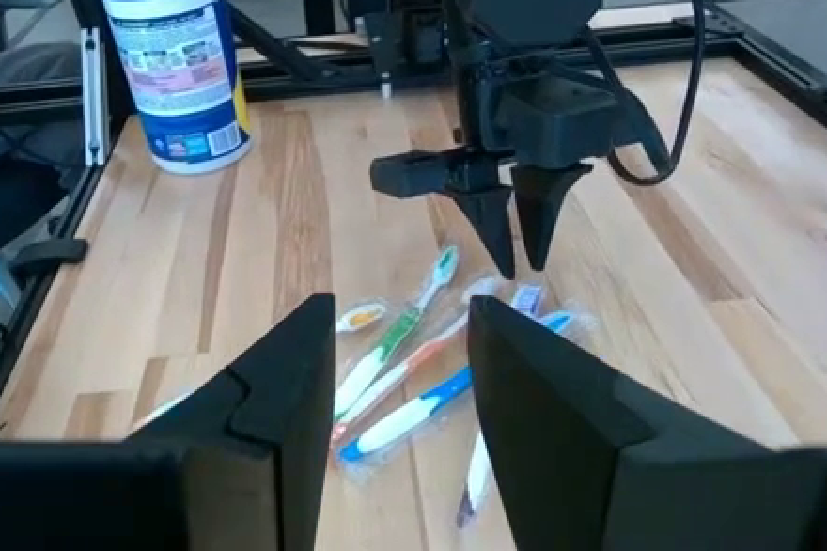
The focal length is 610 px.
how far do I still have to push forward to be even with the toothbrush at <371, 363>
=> Something like 9.9 inches.
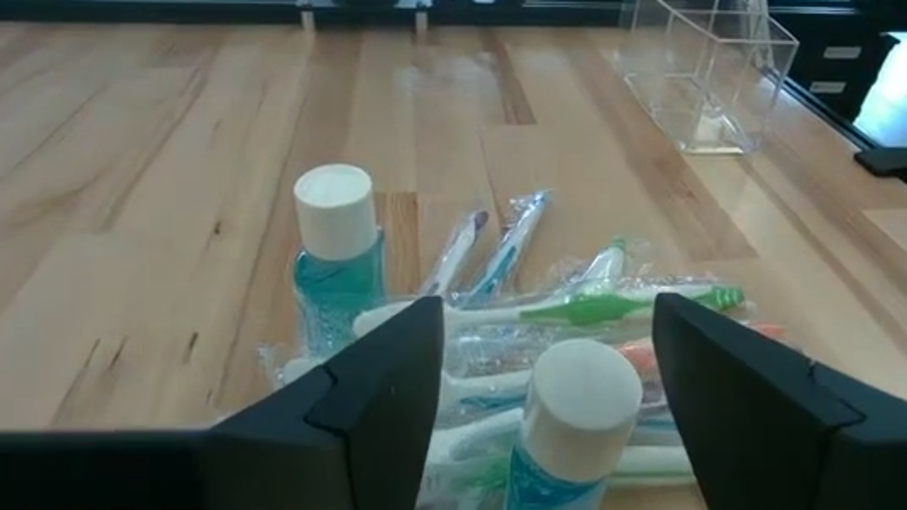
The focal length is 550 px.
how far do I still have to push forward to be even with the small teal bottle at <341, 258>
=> Something like 2.3 inches.
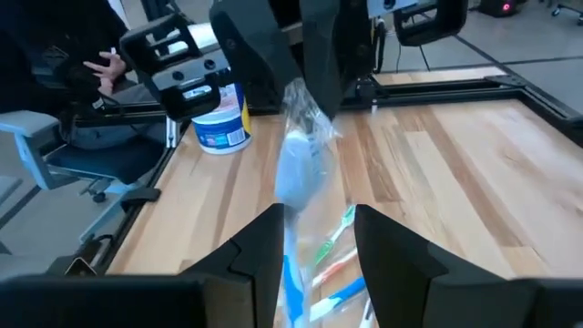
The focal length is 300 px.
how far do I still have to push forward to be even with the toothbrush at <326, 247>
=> Something like 8.6 inches.
